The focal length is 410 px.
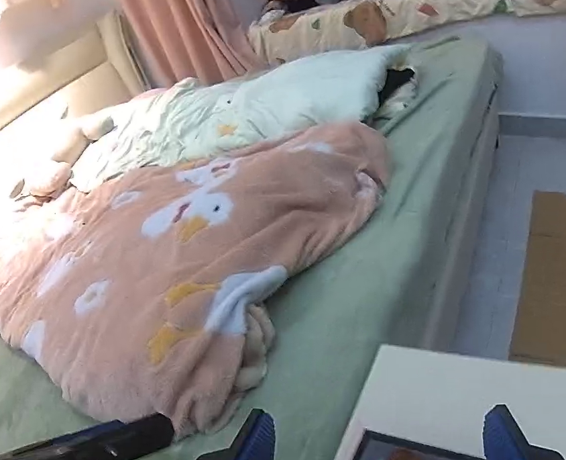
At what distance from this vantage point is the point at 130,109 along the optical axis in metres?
1.548

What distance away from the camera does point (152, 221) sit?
0.650m

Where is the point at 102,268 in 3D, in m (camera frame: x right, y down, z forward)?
(-0.295, 0.050, 0.623)

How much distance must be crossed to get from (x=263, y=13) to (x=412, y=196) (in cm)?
187.4

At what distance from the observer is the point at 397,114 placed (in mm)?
868

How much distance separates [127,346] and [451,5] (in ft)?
5.303

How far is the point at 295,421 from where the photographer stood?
370mm

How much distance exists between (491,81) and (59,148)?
1550mm

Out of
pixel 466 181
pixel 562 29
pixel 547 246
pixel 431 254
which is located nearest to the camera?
pixel 431 254

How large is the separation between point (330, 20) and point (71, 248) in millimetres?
1427

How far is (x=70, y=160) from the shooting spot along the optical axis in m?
1.384

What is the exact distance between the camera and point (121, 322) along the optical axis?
47.2 centimetres

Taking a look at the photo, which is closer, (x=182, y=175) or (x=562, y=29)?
(x=182, y=175)

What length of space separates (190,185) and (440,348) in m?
0.606

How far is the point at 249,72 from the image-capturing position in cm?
195.7

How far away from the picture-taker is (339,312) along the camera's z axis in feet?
1.533

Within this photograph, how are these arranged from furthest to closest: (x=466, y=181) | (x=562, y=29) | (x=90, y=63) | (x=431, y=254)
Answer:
(x=90, y=63) > (x=562, y=29) > (x=466, y=181) > (x=431, y=254)

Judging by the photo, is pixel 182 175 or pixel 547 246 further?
pixel 547 246

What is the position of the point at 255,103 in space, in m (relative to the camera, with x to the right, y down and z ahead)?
(-0.078, -0.310, 0.981)

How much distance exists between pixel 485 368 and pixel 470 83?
89.3 cm

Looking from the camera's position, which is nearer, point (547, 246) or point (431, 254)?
point (431, 254)

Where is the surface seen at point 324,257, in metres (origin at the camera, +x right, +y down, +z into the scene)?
(0.057, 0.037, 0.560)

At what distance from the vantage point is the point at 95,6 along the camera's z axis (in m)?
2.104
